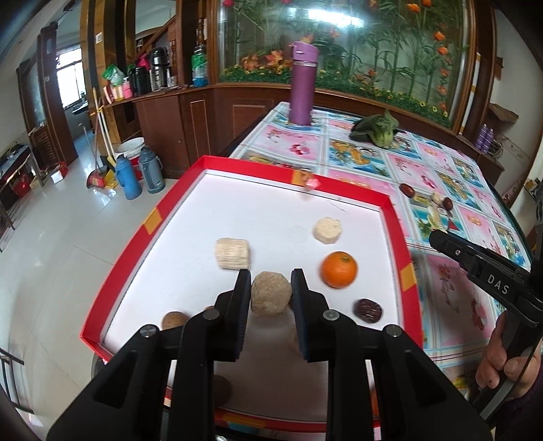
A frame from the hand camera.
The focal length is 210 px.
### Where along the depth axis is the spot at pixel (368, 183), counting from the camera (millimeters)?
311

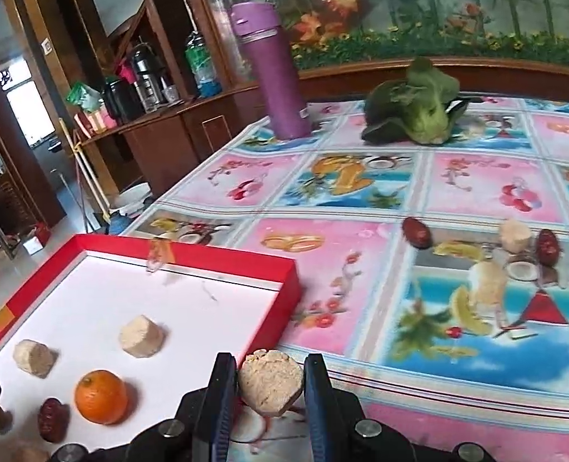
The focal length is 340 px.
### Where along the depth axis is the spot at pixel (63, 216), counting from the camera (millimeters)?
3149

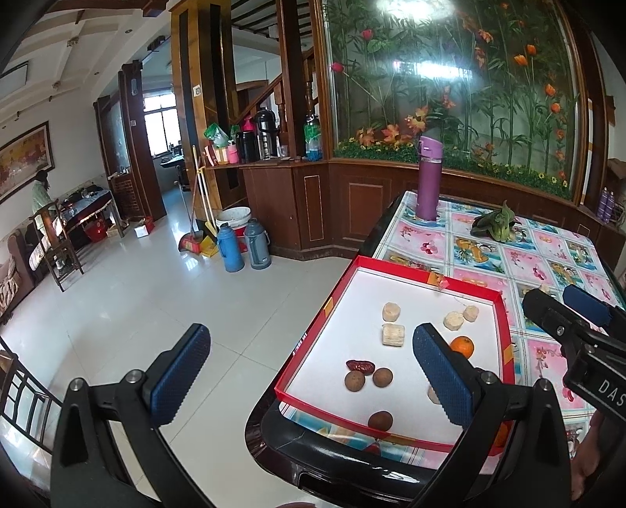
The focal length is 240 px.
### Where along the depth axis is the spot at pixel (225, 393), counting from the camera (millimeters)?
933

